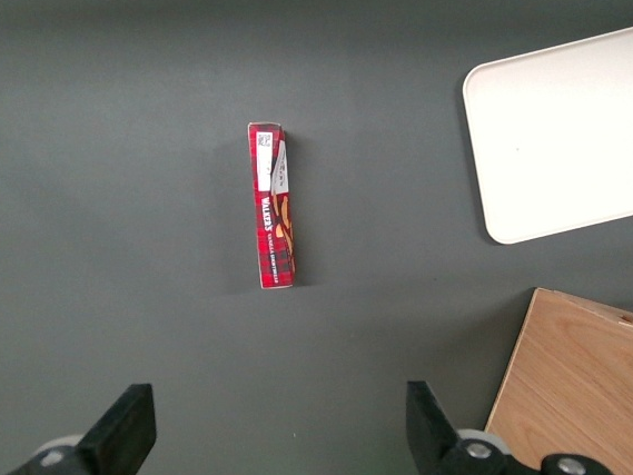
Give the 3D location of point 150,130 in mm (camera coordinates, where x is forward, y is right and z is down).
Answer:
(633, -245, -157)

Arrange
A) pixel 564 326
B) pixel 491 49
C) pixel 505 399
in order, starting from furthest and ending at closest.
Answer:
pixel 505 399 > pixel 491 49 > pixel 564 326

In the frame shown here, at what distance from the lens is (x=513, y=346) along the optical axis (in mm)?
688

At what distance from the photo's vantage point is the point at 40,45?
2.015 ft

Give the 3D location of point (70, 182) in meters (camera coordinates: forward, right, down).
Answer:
(0.642, -0.370, -0.082)

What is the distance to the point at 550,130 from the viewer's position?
2.098ft

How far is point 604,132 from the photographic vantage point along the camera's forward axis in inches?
25.25

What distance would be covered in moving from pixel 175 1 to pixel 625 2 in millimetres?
632

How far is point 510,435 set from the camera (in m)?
0.634

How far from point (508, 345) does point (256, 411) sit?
421mm

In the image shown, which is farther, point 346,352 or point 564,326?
point 346,352

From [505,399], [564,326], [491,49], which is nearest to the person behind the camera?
[564,326]

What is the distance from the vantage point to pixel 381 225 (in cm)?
65.8

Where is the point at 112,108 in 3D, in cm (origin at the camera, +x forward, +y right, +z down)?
(62.8, -29.8, -18.9)

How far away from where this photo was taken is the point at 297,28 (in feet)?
2.024

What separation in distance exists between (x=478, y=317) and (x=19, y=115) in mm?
759

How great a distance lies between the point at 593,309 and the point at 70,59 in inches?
31.51

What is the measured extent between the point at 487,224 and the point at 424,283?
13.0cm

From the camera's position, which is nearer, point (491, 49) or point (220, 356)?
point (491, 49)

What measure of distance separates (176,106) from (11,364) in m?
0.493

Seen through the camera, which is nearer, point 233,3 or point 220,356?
point 233,3

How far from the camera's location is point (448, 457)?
4.01 inches

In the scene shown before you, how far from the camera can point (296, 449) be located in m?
0.709
